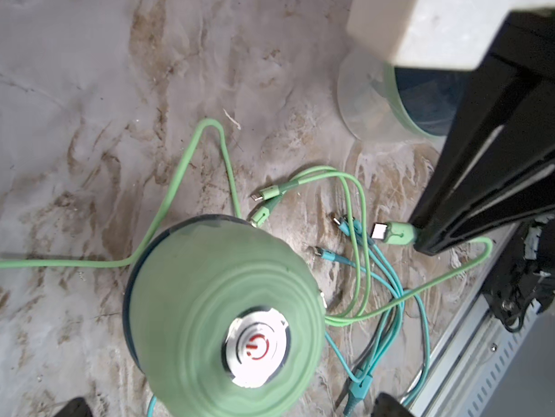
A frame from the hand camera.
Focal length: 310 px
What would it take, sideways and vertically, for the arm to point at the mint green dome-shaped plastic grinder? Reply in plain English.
Translate 0.3 centimetres to the left and 2.0 centimetres up.

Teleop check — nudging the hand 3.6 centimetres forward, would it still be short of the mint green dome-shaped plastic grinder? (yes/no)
No

